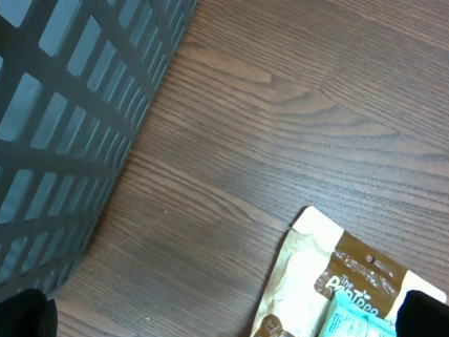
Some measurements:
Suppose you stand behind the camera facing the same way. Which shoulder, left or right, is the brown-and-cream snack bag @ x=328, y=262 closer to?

right

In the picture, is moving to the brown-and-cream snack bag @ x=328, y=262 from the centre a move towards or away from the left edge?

away from

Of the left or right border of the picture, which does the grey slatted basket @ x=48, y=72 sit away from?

right

